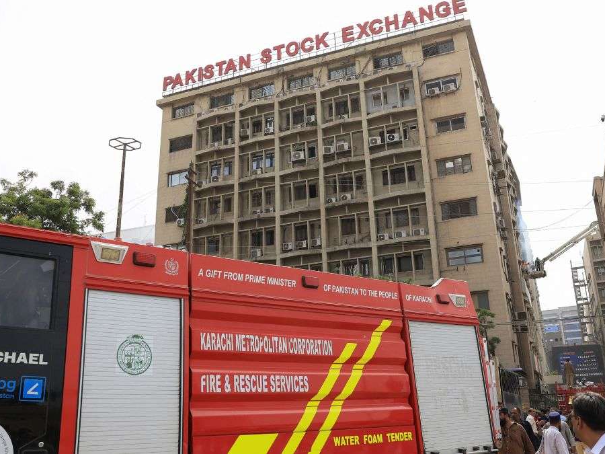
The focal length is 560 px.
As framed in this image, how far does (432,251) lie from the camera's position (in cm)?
3416

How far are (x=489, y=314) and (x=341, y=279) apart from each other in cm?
2364

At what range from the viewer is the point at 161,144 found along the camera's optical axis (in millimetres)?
45017

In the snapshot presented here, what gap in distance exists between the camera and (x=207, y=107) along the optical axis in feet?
146

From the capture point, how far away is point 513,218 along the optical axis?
139ft

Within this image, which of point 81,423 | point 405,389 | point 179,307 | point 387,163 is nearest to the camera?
point 81,423

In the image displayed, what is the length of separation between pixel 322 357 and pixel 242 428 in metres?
1.34

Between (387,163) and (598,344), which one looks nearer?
(387,163)

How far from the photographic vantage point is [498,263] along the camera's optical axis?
3317 cm

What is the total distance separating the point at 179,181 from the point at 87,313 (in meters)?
39.2

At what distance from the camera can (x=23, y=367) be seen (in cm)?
446

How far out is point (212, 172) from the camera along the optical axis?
4222 cm

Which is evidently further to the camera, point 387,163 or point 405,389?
point 387,163

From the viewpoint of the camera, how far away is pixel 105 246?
532cm

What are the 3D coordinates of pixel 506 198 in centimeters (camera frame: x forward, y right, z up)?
(4090, 1515, 210)

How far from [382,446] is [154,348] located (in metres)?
3.06

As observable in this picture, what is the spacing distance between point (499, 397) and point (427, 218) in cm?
1448

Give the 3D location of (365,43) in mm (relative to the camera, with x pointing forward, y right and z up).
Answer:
(40574, 4596, 13389)

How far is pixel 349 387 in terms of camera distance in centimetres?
660

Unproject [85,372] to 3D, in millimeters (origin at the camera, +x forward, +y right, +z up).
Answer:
(4779, -1831, -1224)

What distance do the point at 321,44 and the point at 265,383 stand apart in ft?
129

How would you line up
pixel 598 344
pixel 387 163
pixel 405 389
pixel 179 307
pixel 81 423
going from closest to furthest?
pixel 81 423 < pixel 179 307 < pixel 405 389 < pixel 387 163 < pixel 598 344

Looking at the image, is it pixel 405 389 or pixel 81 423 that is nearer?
pixel 81 423
